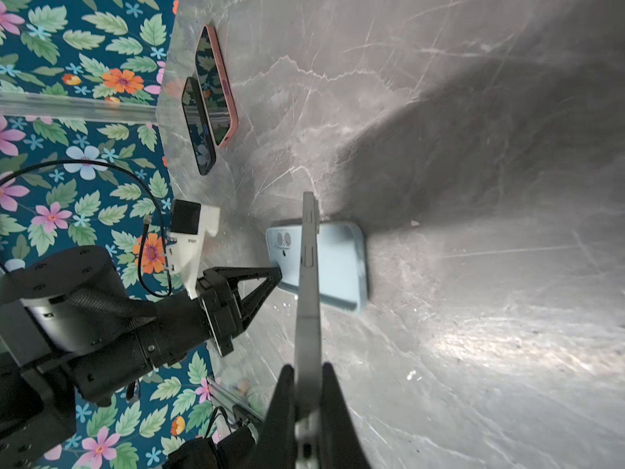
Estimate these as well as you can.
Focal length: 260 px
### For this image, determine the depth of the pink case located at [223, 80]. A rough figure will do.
Roughly 14 inches from the viewpoint.

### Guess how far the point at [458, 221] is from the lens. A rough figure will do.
7 inches, roughly.

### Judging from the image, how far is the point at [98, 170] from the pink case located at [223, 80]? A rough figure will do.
approx 23 inches

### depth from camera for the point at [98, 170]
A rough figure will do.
Somewhere near 28 inches.

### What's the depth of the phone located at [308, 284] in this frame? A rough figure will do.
Approximately 4 inches.

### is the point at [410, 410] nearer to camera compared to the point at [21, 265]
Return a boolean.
true

